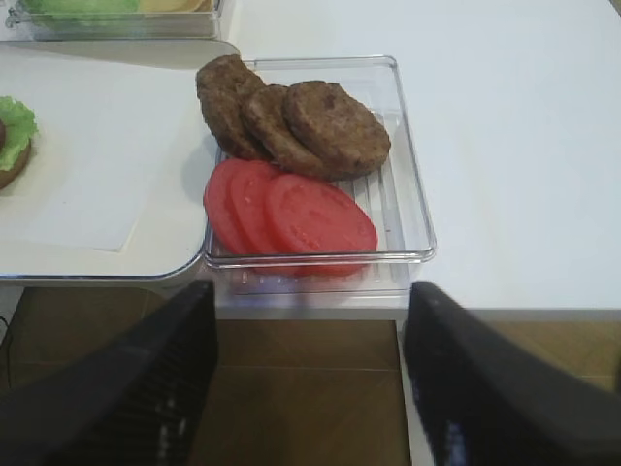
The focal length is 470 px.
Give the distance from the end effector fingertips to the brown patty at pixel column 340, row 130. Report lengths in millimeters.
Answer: About 230 mm
